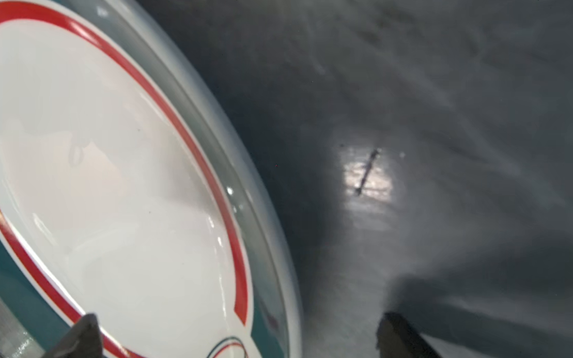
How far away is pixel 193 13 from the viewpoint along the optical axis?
0.287ft

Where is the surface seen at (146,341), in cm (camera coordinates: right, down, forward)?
(-6.4, 6.8, 16.0)

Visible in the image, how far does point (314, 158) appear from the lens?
95mm

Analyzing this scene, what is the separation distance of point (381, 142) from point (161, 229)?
0.081 m

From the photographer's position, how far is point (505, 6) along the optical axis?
0.066 metres

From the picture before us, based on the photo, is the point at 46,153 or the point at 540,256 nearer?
the point at 540,256

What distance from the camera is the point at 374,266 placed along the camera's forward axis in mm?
105

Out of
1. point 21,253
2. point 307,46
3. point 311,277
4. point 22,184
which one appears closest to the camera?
point 307,46

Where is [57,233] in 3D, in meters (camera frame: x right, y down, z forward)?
(-0.109, 0.024, 0.156)

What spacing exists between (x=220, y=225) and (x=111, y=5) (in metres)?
0.066

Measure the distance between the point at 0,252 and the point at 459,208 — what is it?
8.30 inches

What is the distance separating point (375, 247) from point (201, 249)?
0.056m

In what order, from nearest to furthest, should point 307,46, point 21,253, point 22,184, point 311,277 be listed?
point 307,46 → point 311,277 → point 22,184 → point 21,253

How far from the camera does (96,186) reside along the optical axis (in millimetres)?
126

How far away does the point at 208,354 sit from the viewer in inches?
5.51

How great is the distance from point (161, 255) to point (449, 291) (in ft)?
0.305

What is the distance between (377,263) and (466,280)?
20 mm

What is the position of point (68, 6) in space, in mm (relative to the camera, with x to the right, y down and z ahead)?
(-58, -43, 81)

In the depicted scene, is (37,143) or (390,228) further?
(37,143)

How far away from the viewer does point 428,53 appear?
0.241ft

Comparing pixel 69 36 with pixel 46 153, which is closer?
pixel 69 36

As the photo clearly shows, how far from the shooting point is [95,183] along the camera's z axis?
4.94 inches

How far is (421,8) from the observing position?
0.229ft
